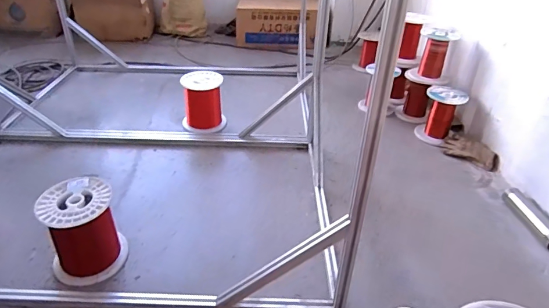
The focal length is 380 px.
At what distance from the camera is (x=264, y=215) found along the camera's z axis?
138.1cm

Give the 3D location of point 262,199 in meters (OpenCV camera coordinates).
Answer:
(-0.049, 0.167, 1.444)

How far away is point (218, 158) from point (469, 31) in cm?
124.7

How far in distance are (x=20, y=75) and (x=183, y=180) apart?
4.565 feet

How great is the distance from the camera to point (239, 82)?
215.7cm

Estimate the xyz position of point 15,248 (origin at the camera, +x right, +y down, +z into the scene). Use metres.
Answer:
(-0.828, 0.301, 1.212)

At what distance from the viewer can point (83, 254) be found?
1098 millimetres

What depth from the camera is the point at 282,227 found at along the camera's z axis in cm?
133.3

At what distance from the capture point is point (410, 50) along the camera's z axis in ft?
6.459

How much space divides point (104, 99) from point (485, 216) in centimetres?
180.5

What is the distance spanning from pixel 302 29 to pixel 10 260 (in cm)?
168.8

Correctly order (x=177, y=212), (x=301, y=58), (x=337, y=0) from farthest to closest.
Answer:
(x=337, y=0), (x=301, y=58), (x=177, y=212)

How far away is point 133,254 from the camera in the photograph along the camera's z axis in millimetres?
1190

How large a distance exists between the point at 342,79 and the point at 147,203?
1.207 meters

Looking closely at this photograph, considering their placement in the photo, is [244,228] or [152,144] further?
[152,144]

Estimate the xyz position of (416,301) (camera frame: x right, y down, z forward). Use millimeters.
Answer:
(395, 412, 1122)

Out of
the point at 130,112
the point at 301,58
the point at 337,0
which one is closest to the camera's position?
the point at 130,112

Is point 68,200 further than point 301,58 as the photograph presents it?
No

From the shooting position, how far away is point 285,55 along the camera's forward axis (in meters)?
2.775

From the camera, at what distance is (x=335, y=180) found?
153.0 centimetres

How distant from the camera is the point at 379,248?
4.095 ft

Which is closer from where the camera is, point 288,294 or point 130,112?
point 288,294

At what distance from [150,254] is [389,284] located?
727 mm
